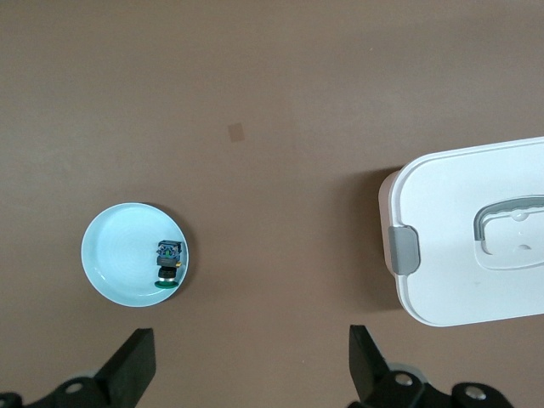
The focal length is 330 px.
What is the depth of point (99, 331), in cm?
59.7
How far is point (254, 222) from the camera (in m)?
0.577
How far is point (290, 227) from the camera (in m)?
0.579
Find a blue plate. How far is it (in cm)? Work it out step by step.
Location: (121, 238)
Edge pixels: (134, 203), (134, 306)
Size in the image = 306 − 203 = 103 px
True size ≈ 18.1 cm
Distance = focal length × true size ÷ size in the image = 330 × 18.1 ÷ 103 = 58.0 cm
